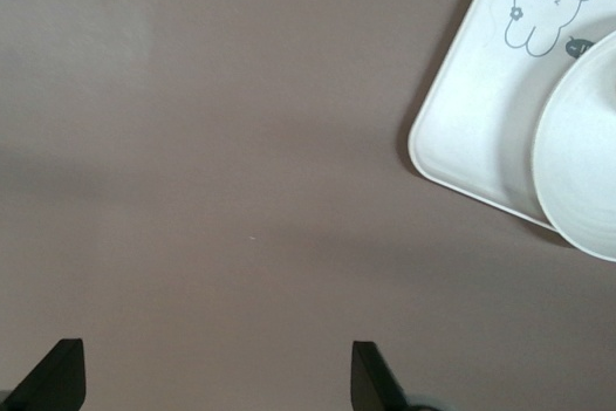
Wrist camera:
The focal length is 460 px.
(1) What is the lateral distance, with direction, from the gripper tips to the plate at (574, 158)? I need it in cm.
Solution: Right by 28.9 centimetres.
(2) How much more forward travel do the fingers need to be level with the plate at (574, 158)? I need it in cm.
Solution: 22.6 centimetres.
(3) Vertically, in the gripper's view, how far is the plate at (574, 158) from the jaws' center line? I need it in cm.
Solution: Up by 7.4 centimetres.
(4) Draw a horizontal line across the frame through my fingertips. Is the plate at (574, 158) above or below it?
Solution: Above.
